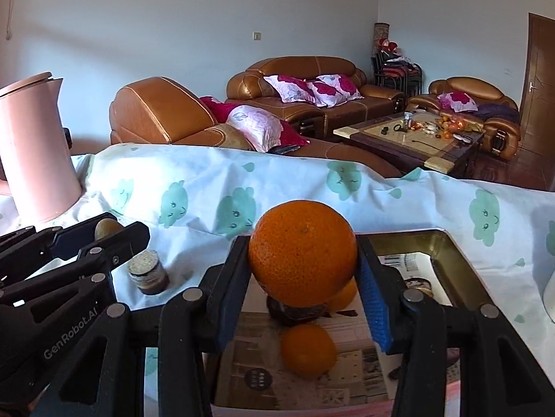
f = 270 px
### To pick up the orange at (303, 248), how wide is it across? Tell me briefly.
About 4.2 centimeters across.

